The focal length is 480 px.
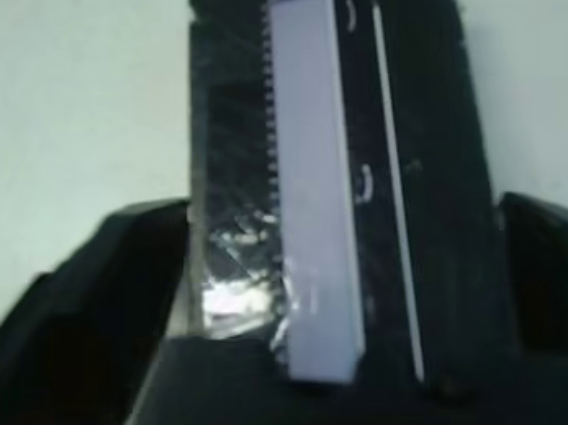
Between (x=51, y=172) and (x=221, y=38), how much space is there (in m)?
0.07

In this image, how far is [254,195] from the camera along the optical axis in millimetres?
93

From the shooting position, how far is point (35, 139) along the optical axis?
0.477 feet

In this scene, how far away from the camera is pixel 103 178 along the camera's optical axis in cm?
14.0

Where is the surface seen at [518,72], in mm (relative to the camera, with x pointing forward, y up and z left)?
(125, 37, -62)

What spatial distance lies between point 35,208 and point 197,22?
0.07 metres

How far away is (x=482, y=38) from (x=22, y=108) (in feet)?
0.42

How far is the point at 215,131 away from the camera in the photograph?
98mm

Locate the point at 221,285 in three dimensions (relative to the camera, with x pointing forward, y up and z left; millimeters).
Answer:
(88, -13, 11)

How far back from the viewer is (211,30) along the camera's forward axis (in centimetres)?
10.4

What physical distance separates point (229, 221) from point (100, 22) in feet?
0.30

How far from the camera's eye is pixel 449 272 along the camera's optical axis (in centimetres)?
8.4

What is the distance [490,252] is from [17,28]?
0.15 metres

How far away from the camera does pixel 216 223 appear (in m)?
0.09

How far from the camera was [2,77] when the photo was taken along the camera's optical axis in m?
0.15

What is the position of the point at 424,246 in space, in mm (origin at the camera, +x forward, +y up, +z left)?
(86, -6, -26)

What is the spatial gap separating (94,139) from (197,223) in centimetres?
6.5

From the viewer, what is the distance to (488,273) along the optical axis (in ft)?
0.27
